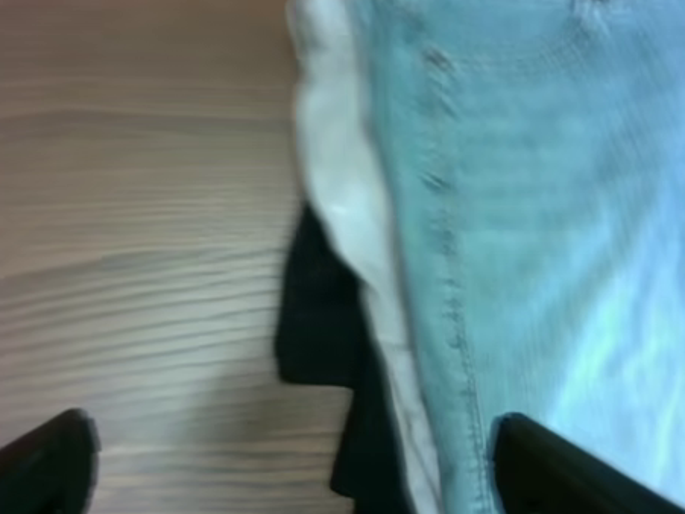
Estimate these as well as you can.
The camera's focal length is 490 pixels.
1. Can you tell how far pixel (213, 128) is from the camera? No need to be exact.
33 cm
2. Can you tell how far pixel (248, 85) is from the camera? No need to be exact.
34 cm
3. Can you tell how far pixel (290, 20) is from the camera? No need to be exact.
36 cm
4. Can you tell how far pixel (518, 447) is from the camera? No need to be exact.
9 cm
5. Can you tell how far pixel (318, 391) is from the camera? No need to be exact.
32 cm
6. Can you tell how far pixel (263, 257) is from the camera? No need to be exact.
32 cm
